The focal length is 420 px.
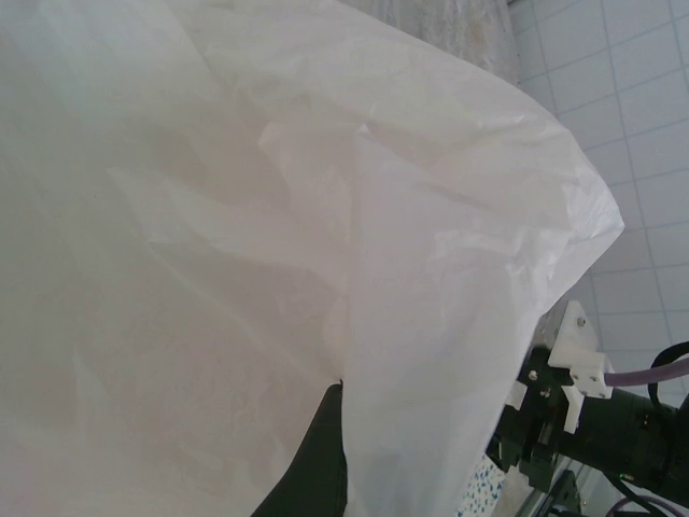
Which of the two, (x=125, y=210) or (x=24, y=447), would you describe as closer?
(x=24, y=447)

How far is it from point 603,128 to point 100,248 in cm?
74.6

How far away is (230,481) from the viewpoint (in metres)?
0.237

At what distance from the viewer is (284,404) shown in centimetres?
26.9

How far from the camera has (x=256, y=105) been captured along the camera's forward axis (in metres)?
0.258

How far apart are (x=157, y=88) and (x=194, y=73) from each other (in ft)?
0.080

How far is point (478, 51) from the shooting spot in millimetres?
572

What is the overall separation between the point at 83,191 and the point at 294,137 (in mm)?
121

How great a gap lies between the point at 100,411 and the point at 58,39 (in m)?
0.182

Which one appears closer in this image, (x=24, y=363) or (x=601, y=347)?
(x=24, y=363)

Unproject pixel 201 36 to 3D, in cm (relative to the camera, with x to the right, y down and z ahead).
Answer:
(-8.5, -13.5, 25.2)

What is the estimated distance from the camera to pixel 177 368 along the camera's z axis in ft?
0.735

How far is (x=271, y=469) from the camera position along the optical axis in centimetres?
25.6

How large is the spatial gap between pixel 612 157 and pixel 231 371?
69.4 cm

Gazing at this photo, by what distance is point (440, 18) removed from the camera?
1.654ft

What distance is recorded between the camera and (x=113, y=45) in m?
0.223

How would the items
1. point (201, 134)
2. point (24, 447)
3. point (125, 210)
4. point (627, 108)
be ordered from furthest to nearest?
1. point (627, 108)
2. point (201, 134)
3. point (125, 210)
4. point (24, 447)

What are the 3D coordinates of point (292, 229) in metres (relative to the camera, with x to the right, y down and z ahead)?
(-0.033, -0.020, 0.277)

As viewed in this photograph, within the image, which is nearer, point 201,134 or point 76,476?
point 76,476

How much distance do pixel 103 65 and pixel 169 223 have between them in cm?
8.8

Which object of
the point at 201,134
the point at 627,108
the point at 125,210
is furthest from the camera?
the point at 627,108

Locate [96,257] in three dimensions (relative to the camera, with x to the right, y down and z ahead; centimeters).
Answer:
(-12.0, -0.1, 20.3)

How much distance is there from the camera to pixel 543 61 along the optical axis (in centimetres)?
72.4
